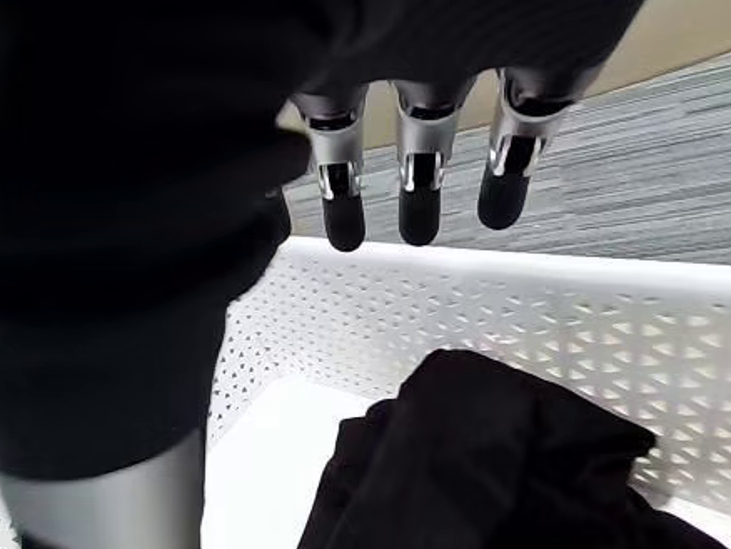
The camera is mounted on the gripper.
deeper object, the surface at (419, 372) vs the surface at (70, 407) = The surface at (419, 372).
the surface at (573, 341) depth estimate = 0.268 meters.
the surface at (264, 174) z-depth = 0.064 meters.
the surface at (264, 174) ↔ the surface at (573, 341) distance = 0.239 meters.
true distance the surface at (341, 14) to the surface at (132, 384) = 0.050 meters.
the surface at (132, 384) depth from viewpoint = 0.063 meters.
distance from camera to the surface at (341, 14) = 0.063 meters.
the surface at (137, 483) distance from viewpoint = 0.071 meters.
